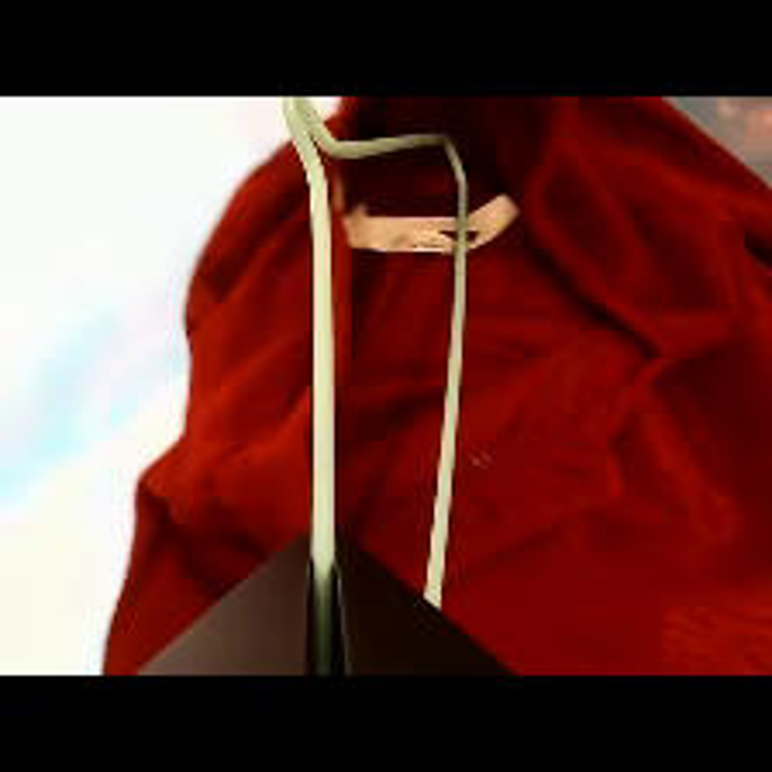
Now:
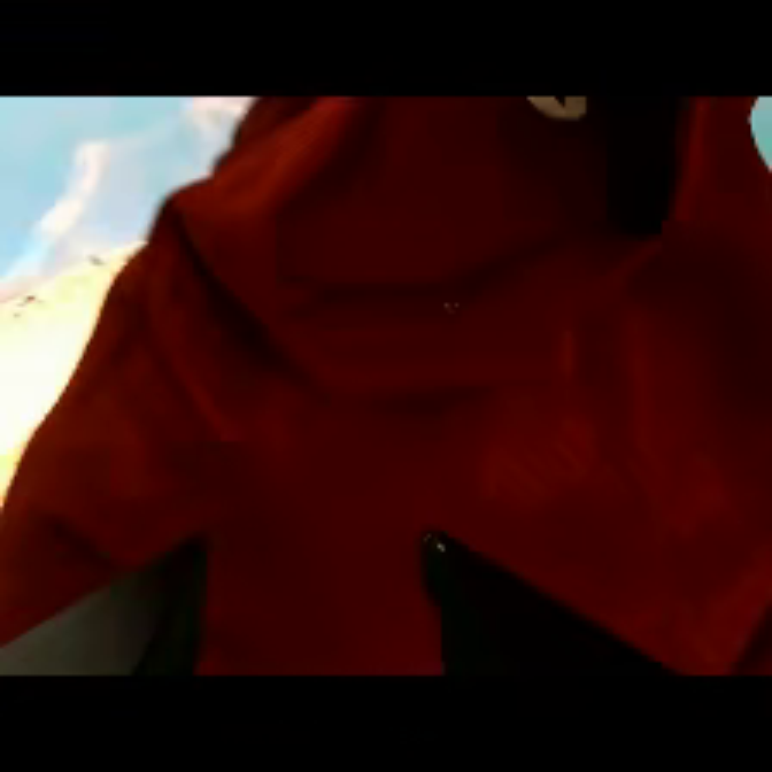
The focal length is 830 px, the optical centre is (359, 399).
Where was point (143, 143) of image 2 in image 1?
[152, 369]
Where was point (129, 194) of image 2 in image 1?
[152, 420]
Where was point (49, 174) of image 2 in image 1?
[84, 426]
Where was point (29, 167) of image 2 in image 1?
[66, 427]
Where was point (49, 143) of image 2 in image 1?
[77, 399]
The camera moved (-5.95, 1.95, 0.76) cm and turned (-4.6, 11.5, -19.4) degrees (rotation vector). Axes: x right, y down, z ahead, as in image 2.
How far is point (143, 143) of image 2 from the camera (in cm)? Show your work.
Match in image 1: (152, 369)
Lens distortion: small
With the camera's turn undone = (152, 369) rotated by (4.6, -11.5, 19.4) degrees = (-1, 196)
Parallax in x = -1 - 143 = -144 px
Pixels from centre = -1 - 359 = -360 px
Depth = (focal length * move right - pixels from centre * move ahead) / parallax = (830 * (-5.95) - (-360) * 0.76) / (-144) = (-4938.5 - (-273.6)) / (-144) = -4664.9 / (-144) = 32.4 cm
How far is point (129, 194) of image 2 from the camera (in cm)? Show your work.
Match in image 1: (152, 420)
Lens distortion: small
With the camera's turn undone = (152, 420) rotated by (4.6, -11.5, 19.4) degrees = (-18, 248)
Parallax in x = -18 - 129 = -147 px
Pixels from centre = -18 - 359 = -377 px
Depth = (focal length * move right - pixels from centre * move ahead) / parallax = (830 * (-5.95) - (-377) * 0.76) / (-147) = (-4938.5 - (-286.52)) / (-147) = -4651.98 / (-147) = 31.6 cm
